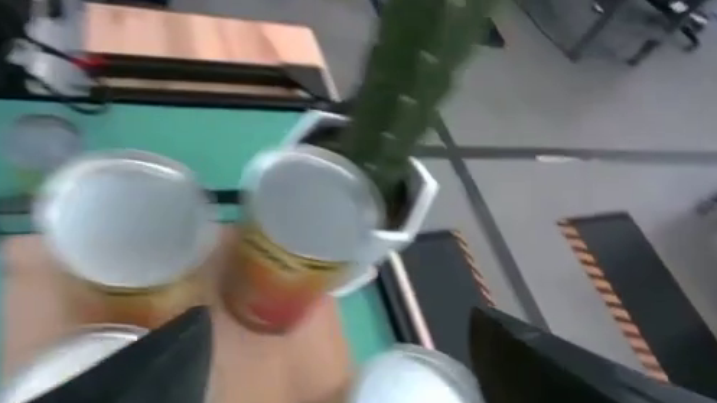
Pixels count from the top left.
> Work out how much the end effector should move sideways and vertically to point at the small round silver-topped metal can at (123, 204).
A: left 9 cm / up 1 cm
B: right 9 cm / up 1 cm
A
> In the direction the gripper is pointing, how far off is the small round silver-topped metal can at (123, 204)?
A: 9 cm
B: 17 cm
C: 5 cm
A
